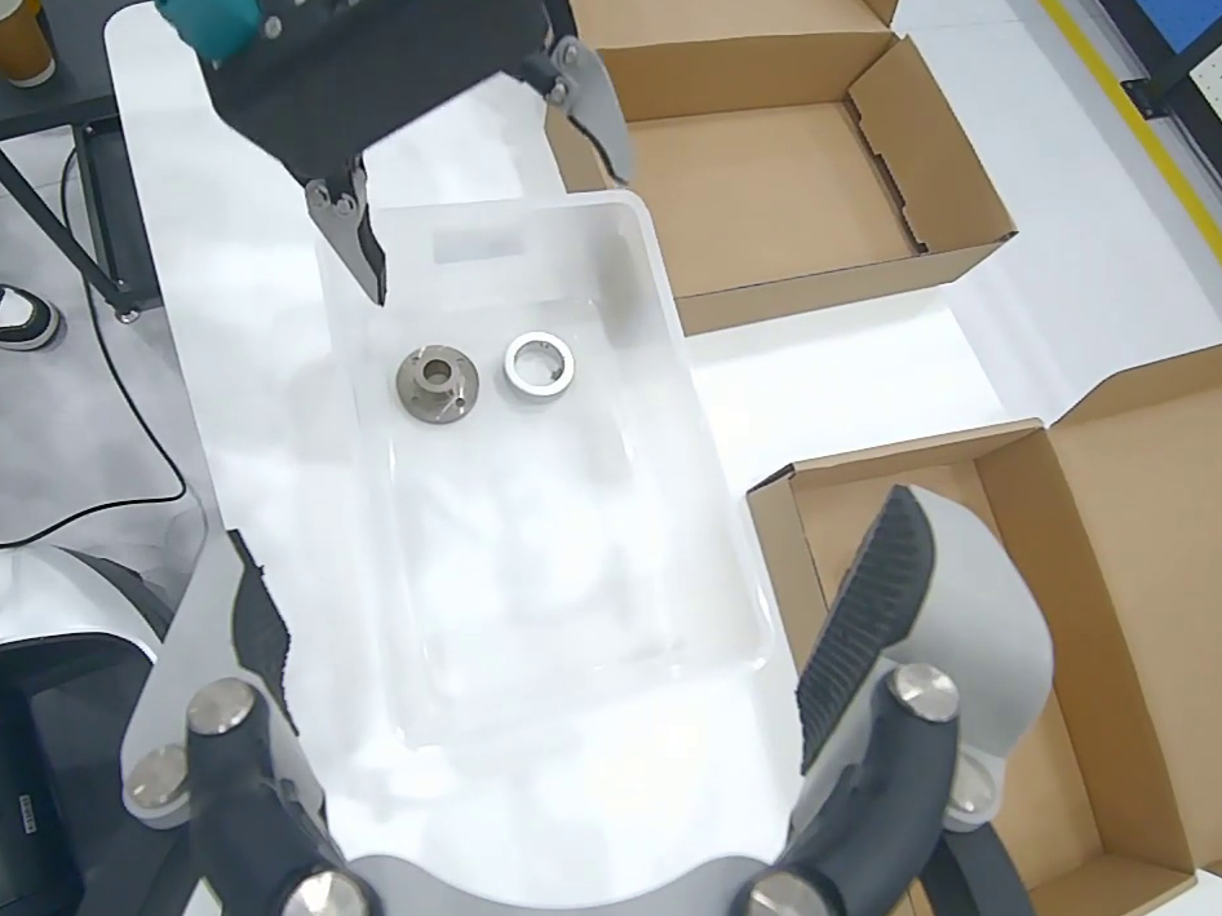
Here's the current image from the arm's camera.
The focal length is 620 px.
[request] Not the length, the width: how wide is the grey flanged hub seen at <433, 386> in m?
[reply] Approximately 0.055 meters
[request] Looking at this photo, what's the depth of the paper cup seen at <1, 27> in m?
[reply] Approximately 0.588 meters
